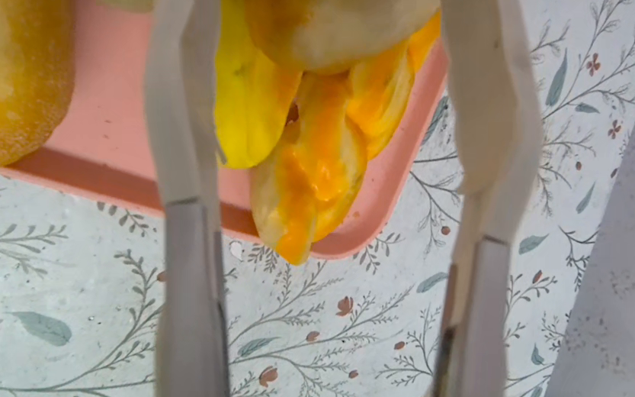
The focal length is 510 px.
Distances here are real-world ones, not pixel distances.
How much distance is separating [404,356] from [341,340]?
5.8 cm

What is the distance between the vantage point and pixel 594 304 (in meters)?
0.48

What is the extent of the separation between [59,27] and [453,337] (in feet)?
0.46

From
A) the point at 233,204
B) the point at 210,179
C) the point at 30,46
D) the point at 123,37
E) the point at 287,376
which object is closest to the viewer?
the point at 210,179

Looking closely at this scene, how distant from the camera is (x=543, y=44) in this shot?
0.32 metres

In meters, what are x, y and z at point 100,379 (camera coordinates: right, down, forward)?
(-0.101, 0.079, 0.243)

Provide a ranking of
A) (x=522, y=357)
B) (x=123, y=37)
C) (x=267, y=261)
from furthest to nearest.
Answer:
(x=522, y=357), (x=267, y=261), (x=123, y=37)

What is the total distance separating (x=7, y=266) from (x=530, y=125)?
0.669 ft

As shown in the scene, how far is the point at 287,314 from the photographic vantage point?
284 mm

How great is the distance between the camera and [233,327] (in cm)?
27.0

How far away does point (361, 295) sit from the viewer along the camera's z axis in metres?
0.31

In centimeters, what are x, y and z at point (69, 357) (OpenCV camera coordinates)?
(-11.0, 6.6, 23.2)

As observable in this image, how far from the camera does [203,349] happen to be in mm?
73

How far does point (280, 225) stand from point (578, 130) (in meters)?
0.25

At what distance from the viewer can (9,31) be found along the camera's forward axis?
143 millimetres

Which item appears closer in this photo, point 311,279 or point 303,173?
point 303,173

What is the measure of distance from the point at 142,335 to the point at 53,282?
0.05 m

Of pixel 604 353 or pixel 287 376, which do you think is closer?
pixel 287 376

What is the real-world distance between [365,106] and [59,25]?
4.80 inches

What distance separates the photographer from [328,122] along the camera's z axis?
218 millimetres

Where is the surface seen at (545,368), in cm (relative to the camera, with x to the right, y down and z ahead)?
(20.0, 13.9, 43.9)

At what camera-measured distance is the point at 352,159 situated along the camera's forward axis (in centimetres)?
22.5

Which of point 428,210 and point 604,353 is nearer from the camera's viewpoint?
point 428,210
